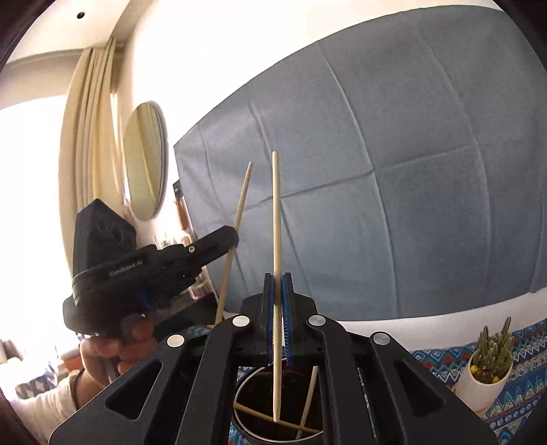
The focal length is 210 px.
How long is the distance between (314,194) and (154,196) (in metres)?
0.732

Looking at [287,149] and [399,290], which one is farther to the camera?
[287,149]

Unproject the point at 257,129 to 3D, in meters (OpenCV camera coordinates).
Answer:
(-0.035, -0.225, 0.448)

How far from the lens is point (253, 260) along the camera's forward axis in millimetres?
550

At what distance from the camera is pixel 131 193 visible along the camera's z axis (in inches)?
39.78

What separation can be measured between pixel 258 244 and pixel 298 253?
0.111 meters

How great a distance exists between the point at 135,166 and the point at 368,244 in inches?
43.88

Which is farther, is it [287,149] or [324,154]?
[287,149]

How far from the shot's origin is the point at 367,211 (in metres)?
0.353

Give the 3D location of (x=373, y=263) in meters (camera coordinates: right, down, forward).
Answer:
(0.192, 0.067, 0.366)

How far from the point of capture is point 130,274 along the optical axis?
12.7cm

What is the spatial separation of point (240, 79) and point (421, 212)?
0.507 meters

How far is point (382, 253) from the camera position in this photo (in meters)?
0.352

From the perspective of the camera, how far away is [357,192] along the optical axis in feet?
1.167

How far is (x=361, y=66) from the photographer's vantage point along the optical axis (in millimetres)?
279

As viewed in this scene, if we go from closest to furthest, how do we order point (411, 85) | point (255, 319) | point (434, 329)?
point (255, 319) < point (411, 85) < point (434, 329)

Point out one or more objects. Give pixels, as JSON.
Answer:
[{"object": "white pot", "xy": [487, 363]}]

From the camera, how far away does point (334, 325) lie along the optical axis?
0.075 meters
